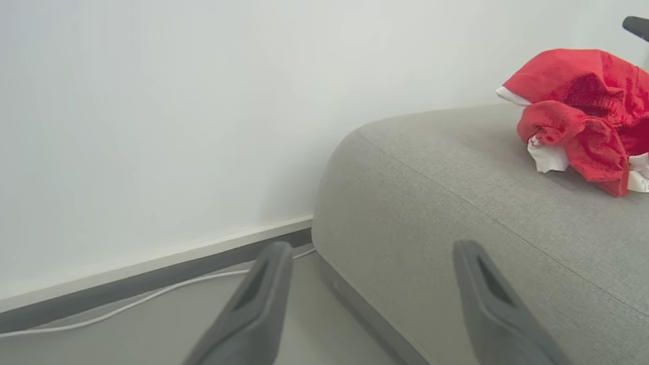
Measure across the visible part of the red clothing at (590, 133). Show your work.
Actual size ≈ 17.3 cm
Edge pixels: (577, 49), (599, 188)
Apparent size = sqrt((599 - 577)^2 + (188 - 49)^2) = 141 px
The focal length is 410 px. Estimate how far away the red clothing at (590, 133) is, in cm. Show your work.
Depth = focal length * actual size / apparent size = 410 * 17.3 / 141 = 50.3 cm
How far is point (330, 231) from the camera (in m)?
0.672
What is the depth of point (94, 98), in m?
0.520
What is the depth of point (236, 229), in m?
0.812
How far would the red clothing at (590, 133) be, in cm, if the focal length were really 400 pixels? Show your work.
Depth = focal length * actual size / apparent size = 400 * 17.3 / 141 = 49.1 cm
